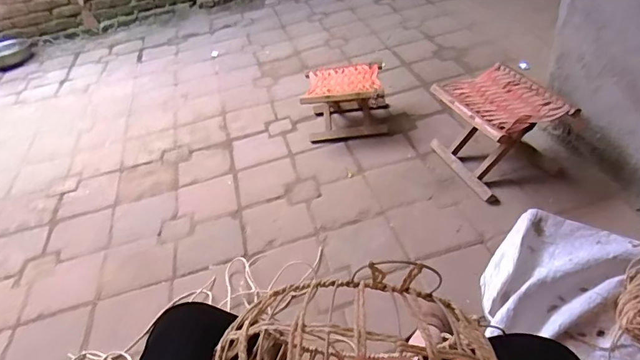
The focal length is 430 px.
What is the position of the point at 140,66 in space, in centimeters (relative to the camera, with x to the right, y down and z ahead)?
(-101.3, -63.9, 250.8)

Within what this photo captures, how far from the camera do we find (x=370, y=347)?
33.8 centimetres

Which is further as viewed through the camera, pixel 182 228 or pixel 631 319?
pixel 182 228

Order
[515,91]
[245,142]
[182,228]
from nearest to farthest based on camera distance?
[515,91] → [182,228] → [245,142]

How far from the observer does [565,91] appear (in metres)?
1.28

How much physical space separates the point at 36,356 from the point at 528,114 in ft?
4.54

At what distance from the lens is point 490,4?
234.6cm

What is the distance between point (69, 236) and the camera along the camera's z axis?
4.667 feet

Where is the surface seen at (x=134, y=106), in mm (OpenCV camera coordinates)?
(-869, -345, 2075)

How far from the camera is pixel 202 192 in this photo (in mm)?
1483

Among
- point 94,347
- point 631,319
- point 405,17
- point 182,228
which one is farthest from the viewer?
point 405,17

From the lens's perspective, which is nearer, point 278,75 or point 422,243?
point 422,243

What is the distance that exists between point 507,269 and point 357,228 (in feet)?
1.36

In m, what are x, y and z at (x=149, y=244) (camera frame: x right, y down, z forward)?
(-0.513, 0.195, 1.315)

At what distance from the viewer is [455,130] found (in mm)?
1500

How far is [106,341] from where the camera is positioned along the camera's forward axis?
107.1 cm

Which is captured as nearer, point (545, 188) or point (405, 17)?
point (545, 188)

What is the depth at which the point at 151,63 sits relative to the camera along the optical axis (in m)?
2.52

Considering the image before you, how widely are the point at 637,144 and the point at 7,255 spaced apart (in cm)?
188.2

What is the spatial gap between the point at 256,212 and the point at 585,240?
3.039 feet

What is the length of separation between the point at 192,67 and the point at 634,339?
222.7 centimetres

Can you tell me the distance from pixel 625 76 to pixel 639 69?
5.0 cm

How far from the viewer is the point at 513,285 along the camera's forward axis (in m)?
0.97
